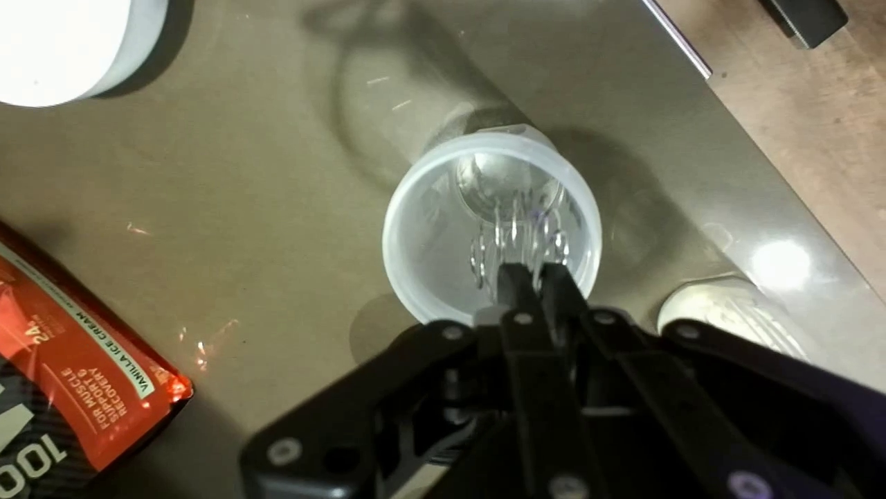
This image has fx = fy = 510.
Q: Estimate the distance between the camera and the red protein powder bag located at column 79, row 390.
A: 36.0 cm.
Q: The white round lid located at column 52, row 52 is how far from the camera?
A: 28.8 cm.
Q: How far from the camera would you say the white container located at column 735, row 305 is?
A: 31.3 cm.
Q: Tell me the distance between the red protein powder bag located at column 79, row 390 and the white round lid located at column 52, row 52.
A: 22.6 cm.
